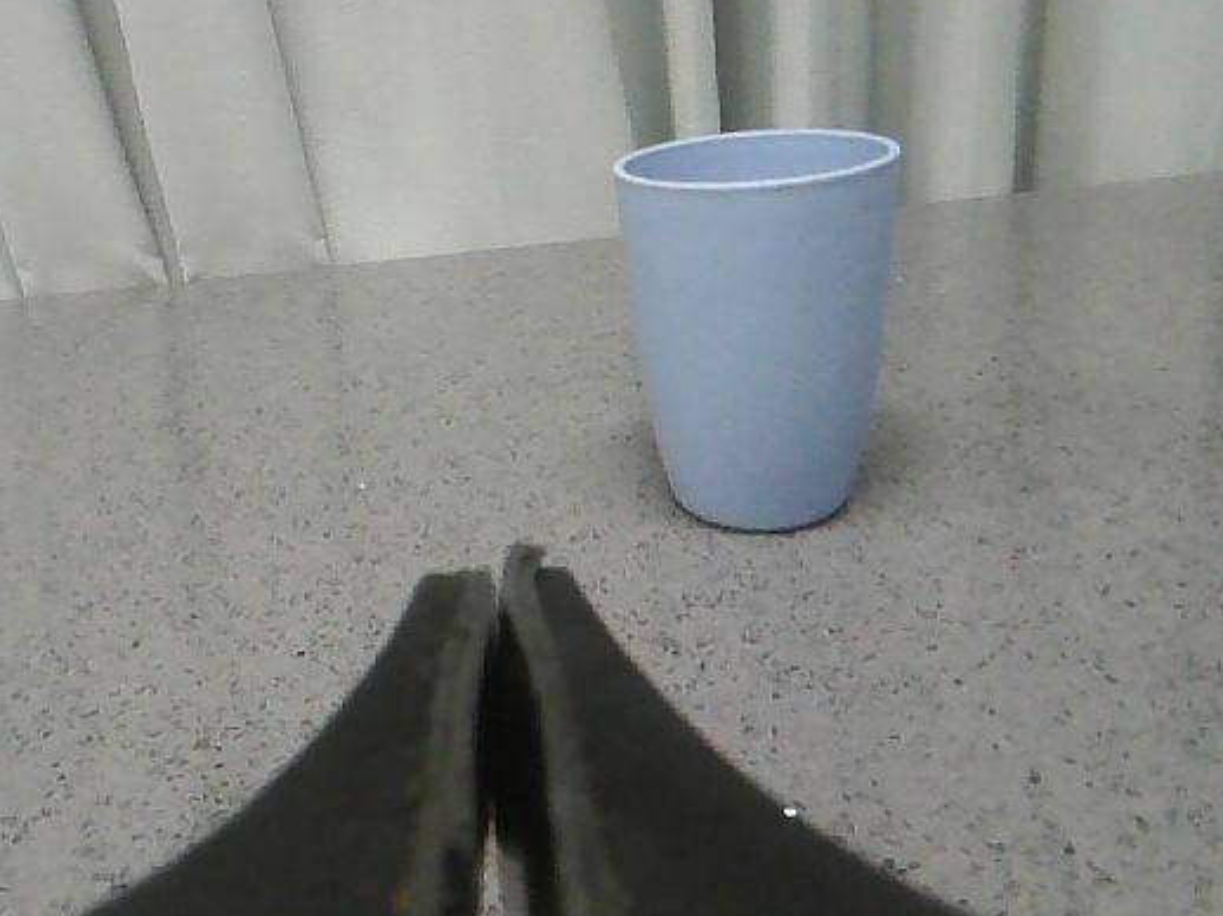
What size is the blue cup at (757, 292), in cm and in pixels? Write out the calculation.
Real size ≈ 12.3 cm
Endpoints: (757, 133), (757, 530)
Apparent size = 530 - 133 = 397 px
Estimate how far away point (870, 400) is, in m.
0.34
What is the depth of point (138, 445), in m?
0.45
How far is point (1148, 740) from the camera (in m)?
0.24
